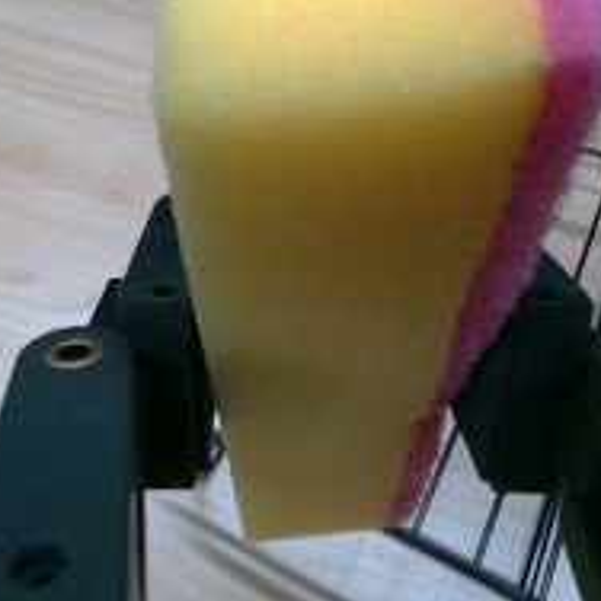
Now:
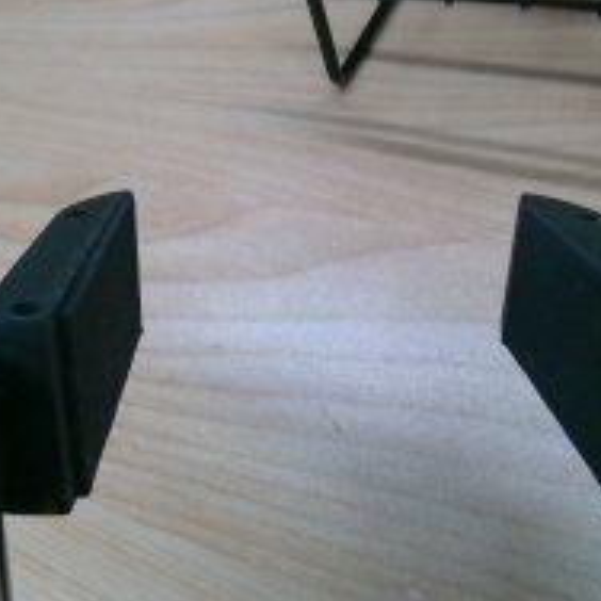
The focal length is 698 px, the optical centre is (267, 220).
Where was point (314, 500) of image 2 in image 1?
out of view
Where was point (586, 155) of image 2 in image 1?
out of view
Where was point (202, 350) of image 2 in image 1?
out of view
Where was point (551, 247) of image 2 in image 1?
on the gripper
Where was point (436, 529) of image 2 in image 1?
out of view
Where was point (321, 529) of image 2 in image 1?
out of view
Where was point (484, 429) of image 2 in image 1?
out of view
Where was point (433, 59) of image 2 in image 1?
hidden
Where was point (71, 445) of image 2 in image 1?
on the gripper
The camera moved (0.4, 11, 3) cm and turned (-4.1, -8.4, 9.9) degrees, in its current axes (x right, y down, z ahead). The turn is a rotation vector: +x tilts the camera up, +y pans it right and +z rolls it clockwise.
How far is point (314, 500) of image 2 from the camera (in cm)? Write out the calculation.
Match in image 1: out of view, so can't triangulate
Depth by eye ≈ 13.9 cm
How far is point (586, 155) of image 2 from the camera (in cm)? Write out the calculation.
Match in image 1: out of view, so can't triangulate
Depth by eye ≈ 17.3 cm
